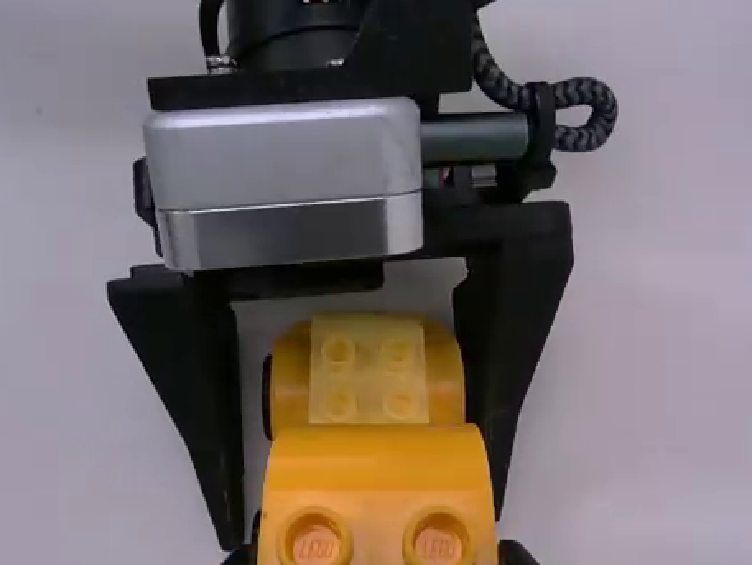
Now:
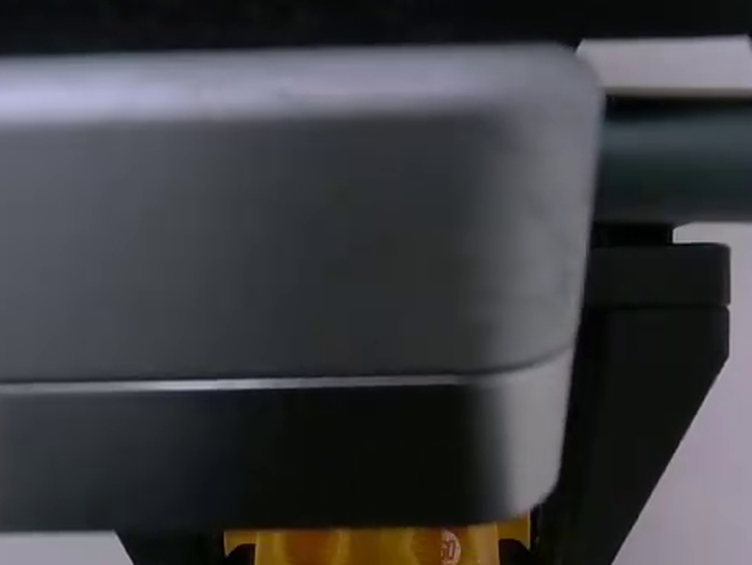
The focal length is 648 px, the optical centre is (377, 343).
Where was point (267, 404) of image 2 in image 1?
on the gripper
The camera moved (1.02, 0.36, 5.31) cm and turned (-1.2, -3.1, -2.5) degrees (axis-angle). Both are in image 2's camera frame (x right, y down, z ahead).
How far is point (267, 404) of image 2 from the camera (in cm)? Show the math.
Match in image 1: it moves with the camera, so can't triangulate
Estimated depth: about 4.1 cm
